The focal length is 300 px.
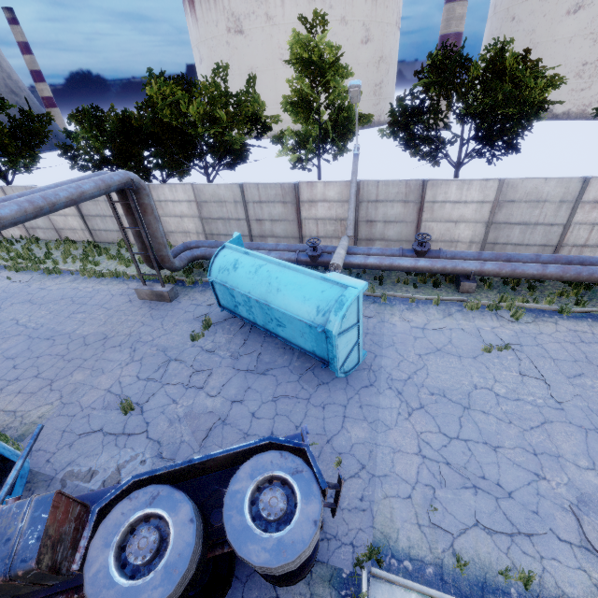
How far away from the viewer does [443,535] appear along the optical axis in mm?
5594

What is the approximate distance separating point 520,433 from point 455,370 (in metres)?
2.13

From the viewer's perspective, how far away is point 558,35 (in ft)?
183

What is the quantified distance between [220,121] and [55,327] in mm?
12872

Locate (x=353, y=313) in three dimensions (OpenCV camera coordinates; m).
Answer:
(1.44, 0.38, 7.88)

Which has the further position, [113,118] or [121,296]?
[113,118]

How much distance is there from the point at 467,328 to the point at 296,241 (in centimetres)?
933

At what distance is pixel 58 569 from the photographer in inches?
142

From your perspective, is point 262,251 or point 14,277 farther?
point 14,277

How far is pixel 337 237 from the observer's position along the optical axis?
50.8 feet

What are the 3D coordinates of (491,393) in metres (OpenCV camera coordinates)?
(5.22, 2.56, 8.09)

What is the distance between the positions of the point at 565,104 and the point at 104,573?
287 ft

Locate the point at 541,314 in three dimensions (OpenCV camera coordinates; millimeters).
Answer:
(8661, 551, 10680)

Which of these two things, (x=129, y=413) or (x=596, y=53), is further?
(x=596, y=53)

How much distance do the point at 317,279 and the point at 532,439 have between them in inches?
253

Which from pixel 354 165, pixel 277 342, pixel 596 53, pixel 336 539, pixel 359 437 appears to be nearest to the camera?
pixel 336 539

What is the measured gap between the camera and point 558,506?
584cm

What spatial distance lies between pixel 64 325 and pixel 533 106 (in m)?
22.7

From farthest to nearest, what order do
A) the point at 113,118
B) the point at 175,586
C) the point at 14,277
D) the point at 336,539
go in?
the point at 113,118 → the point at 14,277 → the point at 336,539 → the point at 175,586

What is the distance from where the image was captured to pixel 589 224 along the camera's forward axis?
12.3 metres

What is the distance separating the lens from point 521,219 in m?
12.8

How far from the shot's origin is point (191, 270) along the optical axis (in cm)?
1536

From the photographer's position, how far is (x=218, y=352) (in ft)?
33.6
